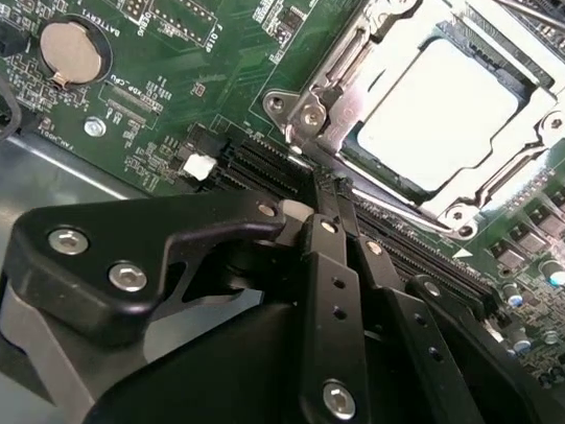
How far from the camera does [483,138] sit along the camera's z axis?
0.142 m

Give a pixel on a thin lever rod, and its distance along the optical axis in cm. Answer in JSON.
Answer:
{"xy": [535, 15], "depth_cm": 12.5}

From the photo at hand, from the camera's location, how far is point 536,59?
13.2 cm

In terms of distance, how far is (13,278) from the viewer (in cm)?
6.9

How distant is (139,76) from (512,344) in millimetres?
203

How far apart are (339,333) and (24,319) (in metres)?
0.055

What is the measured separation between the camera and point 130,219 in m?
0.084

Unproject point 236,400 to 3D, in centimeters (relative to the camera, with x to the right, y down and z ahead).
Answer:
(-0.7, 2.9, 6.3)

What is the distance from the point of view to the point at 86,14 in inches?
5.42

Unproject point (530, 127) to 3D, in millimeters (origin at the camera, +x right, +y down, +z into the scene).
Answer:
(85, -29, 139)

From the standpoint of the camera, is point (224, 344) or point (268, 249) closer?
point (224, 344)

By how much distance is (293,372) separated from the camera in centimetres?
6.6

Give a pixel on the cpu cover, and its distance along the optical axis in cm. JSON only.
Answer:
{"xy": [360, 57], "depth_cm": 13.2}

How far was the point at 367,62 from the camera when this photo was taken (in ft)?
0.432

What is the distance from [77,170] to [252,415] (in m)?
0.135

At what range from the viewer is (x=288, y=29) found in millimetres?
135

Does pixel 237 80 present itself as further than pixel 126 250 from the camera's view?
Yes

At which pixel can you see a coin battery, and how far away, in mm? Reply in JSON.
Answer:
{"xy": [71, 51], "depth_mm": 139}

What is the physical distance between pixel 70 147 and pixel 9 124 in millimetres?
25

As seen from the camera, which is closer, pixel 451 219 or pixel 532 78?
pixel 532 78
